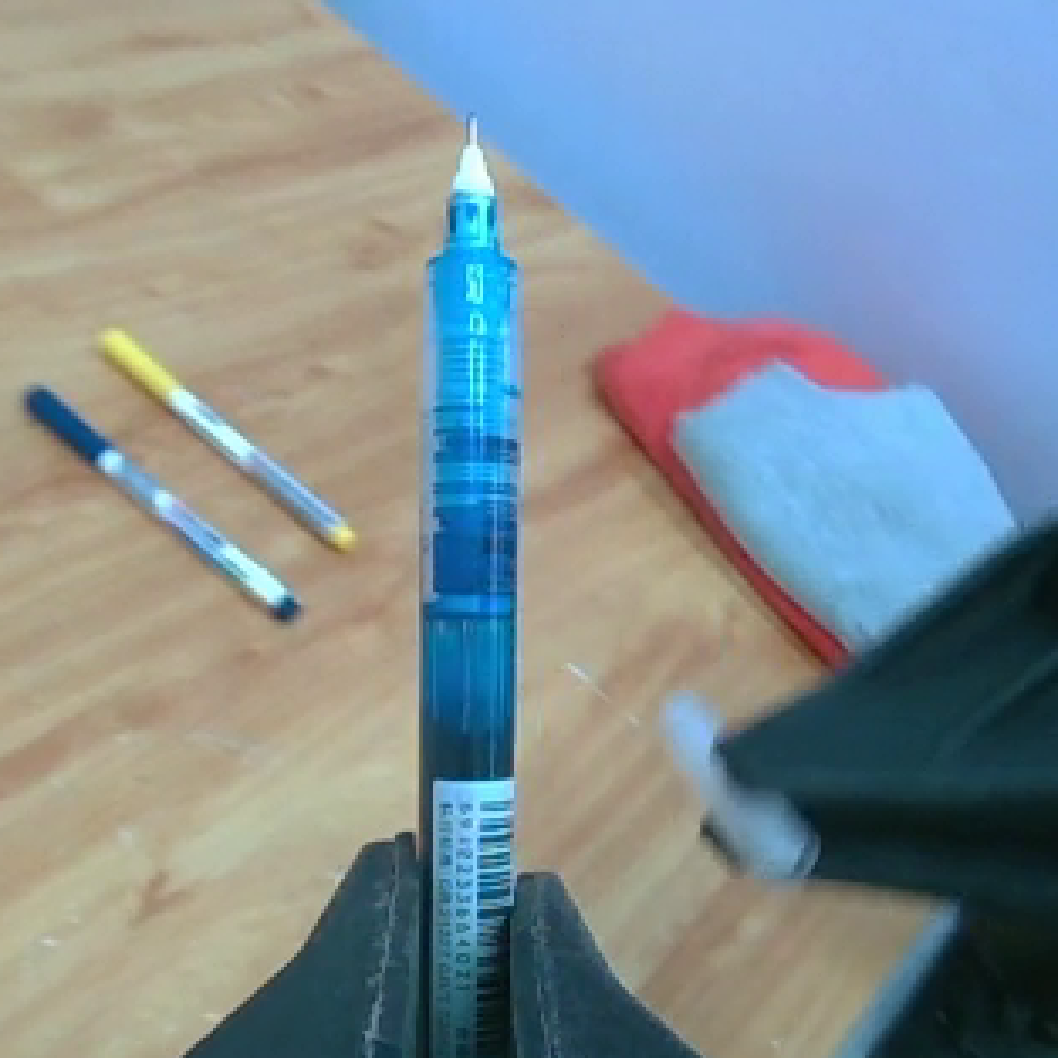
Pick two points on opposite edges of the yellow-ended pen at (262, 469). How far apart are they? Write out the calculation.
Physical span ~ 14.4 cm
Edge pixels: (102, 333), (351, 546)
Span in pixels = sqrt((351 - 102)**2 + (546 - 333)**2) = 328 px
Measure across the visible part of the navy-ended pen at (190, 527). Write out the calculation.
Physical span ~ 14.1 cm
Edge pixels: (29, 394), (295, 614)
Span in pixels = sqrt((295 - 29)**2 + (614 - 394)**2) = 345 px
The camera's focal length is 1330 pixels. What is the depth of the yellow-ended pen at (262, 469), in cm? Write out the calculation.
Distance = focal length * physical span / span in pixels = 1330 * 14.4 / 328 = 58.4 cm
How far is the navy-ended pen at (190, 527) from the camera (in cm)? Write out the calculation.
Distance = focal length * physical span / span in pixels = 1330 * 14.1 / 345 = 54.4 cm
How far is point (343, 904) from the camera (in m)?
0.13
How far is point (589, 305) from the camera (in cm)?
74.5
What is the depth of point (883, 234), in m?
0.75
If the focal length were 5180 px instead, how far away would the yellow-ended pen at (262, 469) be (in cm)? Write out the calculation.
Distance = focal length * physical span / span in pixels = 5180 * 14.4 / 328 = 227.4 cm
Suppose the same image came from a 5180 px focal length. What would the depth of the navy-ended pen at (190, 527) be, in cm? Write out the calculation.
Distance = focal length * physical span / span in pixels = 5180 * 14.1 / 345 = 211.7 cm
